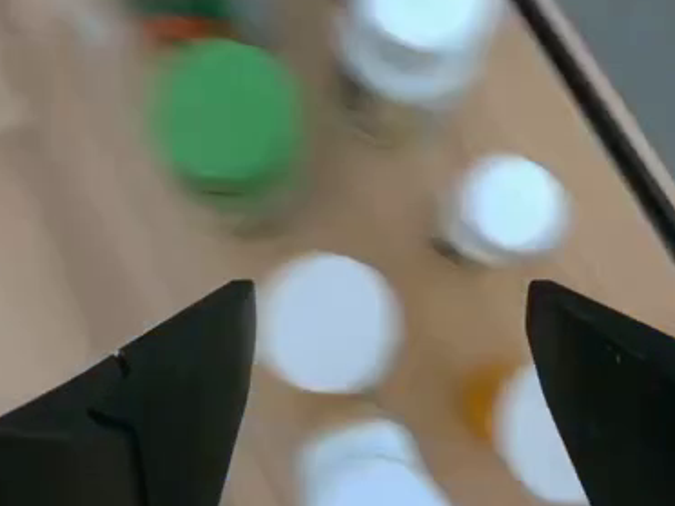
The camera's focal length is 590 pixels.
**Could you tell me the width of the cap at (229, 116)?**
44 mm

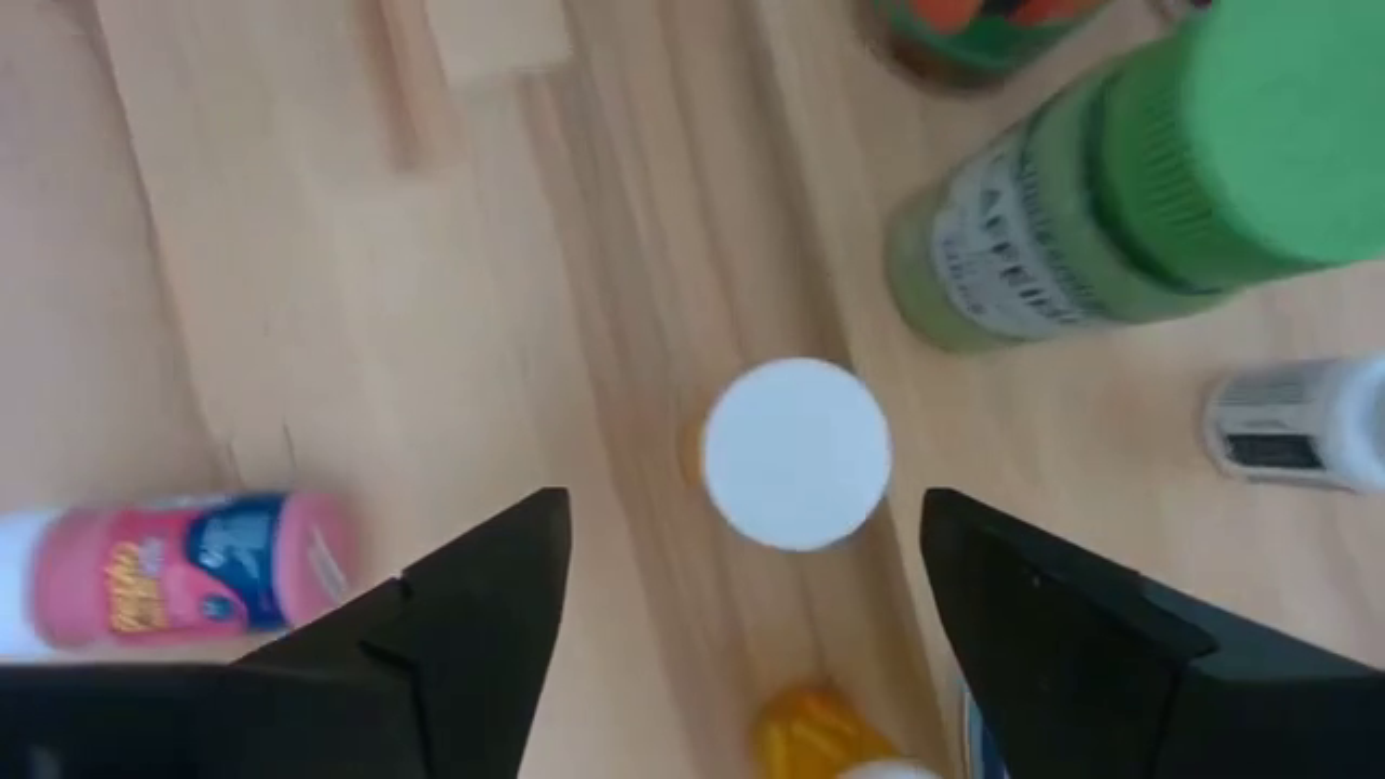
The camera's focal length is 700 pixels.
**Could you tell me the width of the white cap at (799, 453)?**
44 mm

